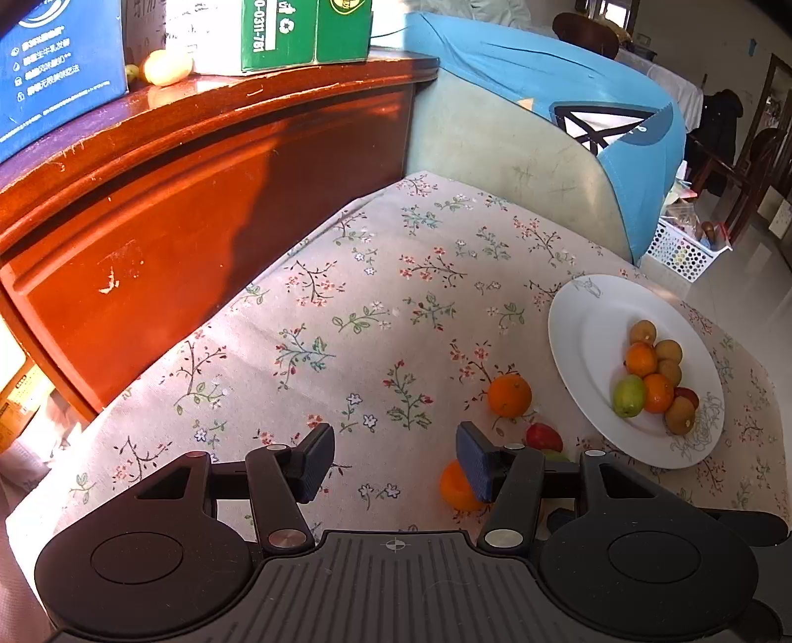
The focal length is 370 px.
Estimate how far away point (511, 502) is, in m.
0.075
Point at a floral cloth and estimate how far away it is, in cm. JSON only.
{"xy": [383, 329], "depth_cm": 28.5}
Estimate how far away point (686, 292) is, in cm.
100.1
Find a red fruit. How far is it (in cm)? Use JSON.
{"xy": [540, 436], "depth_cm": 22.2}
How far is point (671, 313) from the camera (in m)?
0.316
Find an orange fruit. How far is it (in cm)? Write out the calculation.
Location: (510, 393)
Opposite edges: (504, 374), (514, 417)
Size in the image = sqrt((514 - 504)**2 + (417 - 374)**2) = 44 px
Real size ~ 3.0 cm
Depth = focal length * real size / size in the image = 370 * 3.0 / 44 = 25.2 cm
